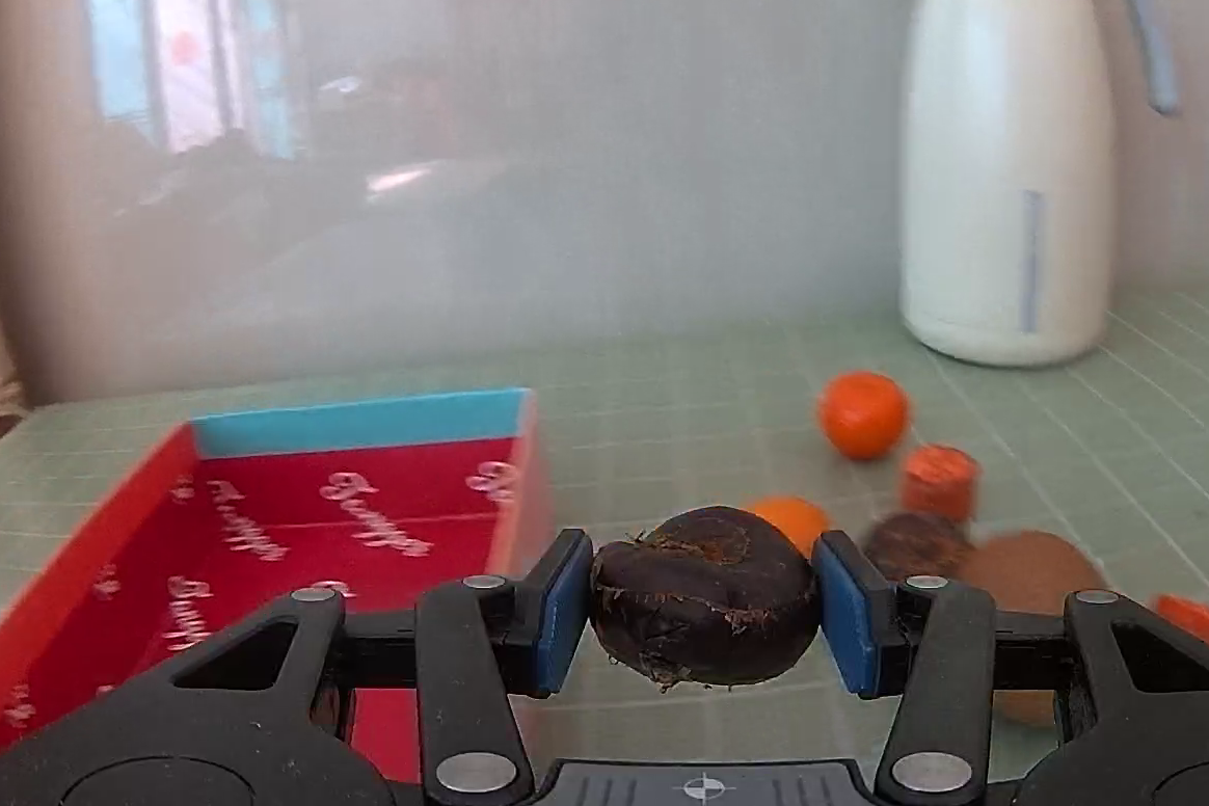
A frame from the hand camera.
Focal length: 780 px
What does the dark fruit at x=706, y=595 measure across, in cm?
3.6 cm
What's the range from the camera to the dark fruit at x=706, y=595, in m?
0.115 m
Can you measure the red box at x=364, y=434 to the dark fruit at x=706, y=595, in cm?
23.9 cm
